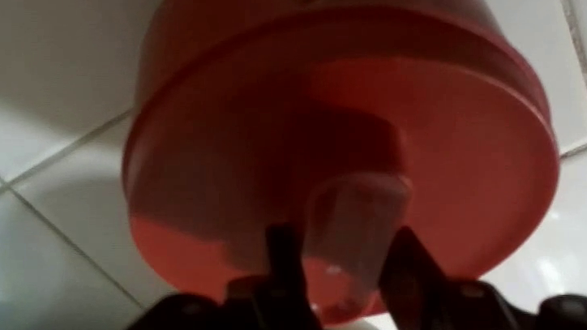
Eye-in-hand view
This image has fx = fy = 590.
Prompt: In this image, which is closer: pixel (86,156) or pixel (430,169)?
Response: pixel (430,169)

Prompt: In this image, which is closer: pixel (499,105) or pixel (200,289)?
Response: pixel (499,105)

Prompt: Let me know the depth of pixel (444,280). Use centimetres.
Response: 13.6

